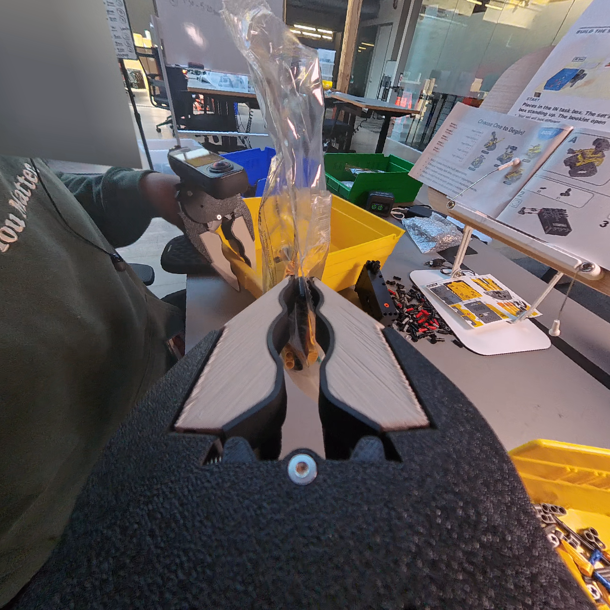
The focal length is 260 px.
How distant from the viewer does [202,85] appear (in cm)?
259.1

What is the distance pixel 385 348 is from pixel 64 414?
28.6 cm

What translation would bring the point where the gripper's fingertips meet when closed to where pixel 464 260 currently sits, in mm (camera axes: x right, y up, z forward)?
(387, 94, 467)

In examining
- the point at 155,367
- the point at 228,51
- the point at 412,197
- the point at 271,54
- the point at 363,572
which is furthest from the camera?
the point at 228,51

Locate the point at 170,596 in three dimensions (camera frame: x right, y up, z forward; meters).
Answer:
(-0.020, -0.043, 0.037)

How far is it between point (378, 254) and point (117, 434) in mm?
449

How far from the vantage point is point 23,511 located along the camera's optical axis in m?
0.20

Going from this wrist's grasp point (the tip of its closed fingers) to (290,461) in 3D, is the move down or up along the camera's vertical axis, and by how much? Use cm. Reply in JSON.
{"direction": "down", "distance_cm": 4.7}

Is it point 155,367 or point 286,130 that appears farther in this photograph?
point 155,367

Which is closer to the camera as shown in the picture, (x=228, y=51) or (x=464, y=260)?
(x=464, y=260)

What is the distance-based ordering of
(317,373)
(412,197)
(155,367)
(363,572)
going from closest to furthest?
(363,572), (317,373), (155,367), (412,197)

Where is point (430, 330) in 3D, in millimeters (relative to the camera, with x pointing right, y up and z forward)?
(208, -42, 425)

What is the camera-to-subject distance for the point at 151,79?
364.6 centimetres

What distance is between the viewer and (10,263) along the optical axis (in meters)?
0.20

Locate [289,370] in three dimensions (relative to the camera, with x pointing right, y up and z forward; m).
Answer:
(-0.011, -0.045, 0.175)

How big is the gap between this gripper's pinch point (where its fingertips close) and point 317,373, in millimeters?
62

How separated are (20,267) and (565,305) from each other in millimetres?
825

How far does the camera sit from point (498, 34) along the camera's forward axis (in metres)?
3.50

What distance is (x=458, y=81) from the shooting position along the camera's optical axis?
4.14 metres

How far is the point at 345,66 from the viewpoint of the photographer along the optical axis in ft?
15.40

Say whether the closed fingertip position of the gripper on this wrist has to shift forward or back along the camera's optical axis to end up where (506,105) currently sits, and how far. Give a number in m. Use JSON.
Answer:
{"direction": "forward", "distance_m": 0.231}

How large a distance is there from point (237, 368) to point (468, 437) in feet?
0.21

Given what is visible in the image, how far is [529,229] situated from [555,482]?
0.966ft

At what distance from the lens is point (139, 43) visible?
3666mm

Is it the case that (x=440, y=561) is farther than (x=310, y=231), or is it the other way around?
(x=310, y=231)

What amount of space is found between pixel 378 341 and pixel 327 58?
6411mm

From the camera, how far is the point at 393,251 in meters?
0.62
